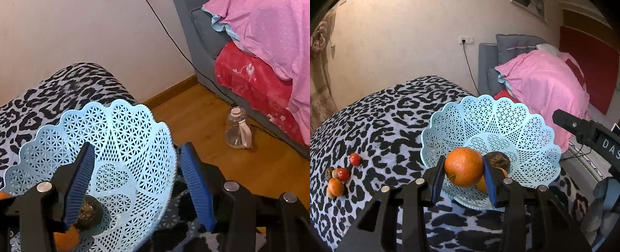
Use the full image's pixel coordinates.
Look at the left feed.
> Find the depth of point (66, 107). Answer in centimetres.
Somewhere near 38.7 cm.
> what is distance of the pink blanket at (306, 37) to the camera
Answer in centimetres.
It's roughly 54.4 cm from the lens.
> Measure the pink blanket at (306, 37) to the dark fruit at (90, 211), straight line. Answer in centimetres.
Just about 80.8 cm.
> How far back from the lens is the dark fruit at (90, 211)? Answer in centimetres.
Estimated at 18.5 cm.
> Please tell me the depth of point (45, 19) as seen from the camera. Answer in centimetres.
Roughly 95.1 cm from the viewpoint.
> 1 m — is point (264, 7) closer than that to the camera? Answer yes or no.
Yes.
